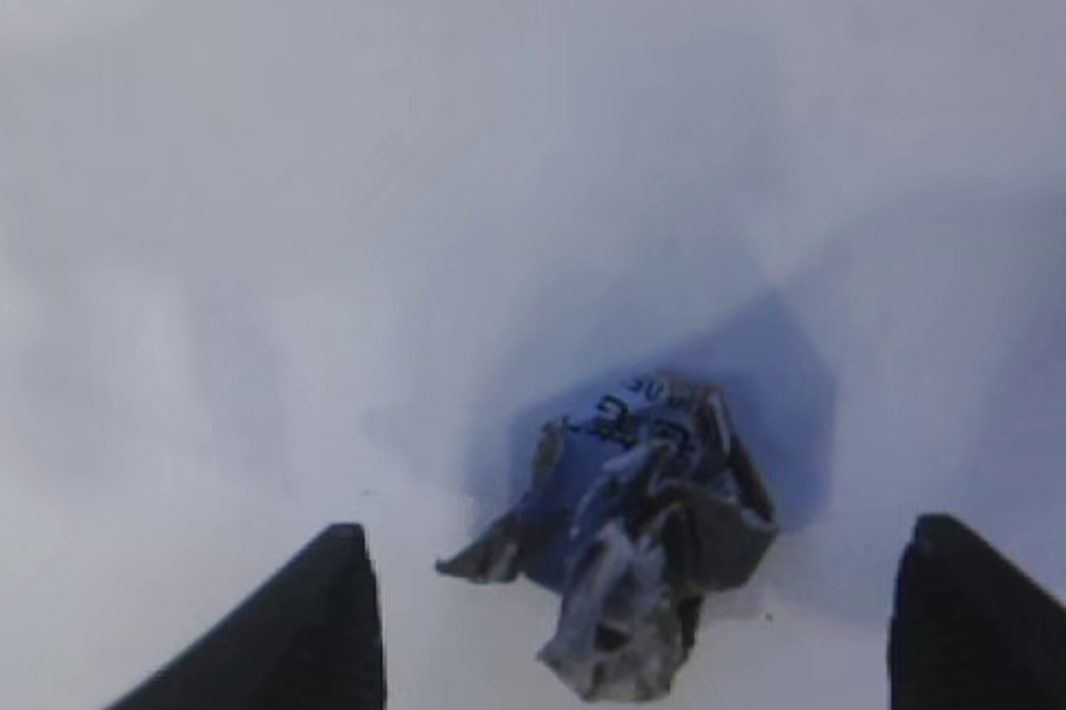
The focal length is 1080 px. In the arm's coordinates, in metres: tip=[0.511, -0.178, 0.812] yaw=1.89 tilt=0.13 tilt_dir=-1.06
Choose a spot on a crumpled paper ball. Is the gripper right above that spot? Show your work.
Crumpled paper ball: at (631, 531)
Spot straight below the gripper: (629, 550)
Error right in the image ≈ 0.001 m
Error up in the image ≈ 0.006 m
Image right, in the arm's axes = (cos(yaw), sin(yaw)) = (cos(1.89), sin(1.89)) = (-0.314, 0.949)
Image up, in the arm's axes = (-sin(yaw), cos(yaw)) = (-0.949, -0.314)
Move = error right * image right + error up * image up = 0.001 * (-0.314, 0.949) + 0.006 * (-0.949, -0.314) = (-0.006, -0.001) m
New position = tip + move = (0.511, -0.178) + (-0.006, -0.001) = (0.505, -0.179) m
Length of the move = sqrt((-0.006)^2 + (-0.001)^2) = 0.006 m
Lined up (within 0.02 m)? 0.006 < 0.02, so yes
